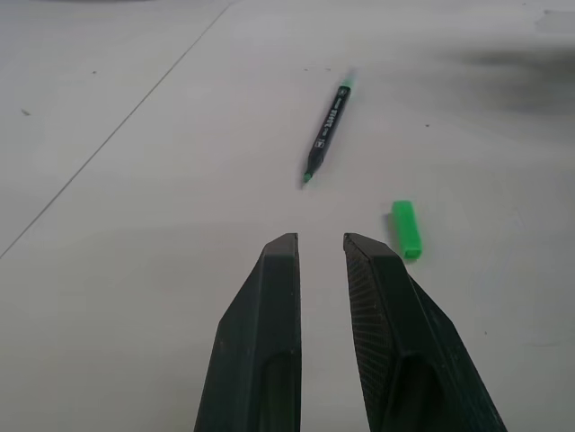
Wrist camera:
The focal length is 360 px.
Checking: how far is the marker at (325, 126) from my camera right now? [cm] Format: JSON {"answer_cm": 24}
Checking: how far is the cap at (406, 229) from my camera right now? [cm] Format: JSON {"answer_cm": 19}
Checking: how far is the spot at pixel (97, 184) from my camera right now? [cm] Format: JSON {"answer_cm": 23}
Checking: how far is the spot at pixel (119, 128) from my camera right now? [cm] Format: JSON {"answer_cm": 27}
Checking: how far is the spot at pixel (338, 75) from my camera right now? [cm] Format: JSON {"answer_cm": 31}
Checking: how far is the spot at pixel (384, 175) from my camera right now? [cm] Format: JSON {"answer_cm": 23}
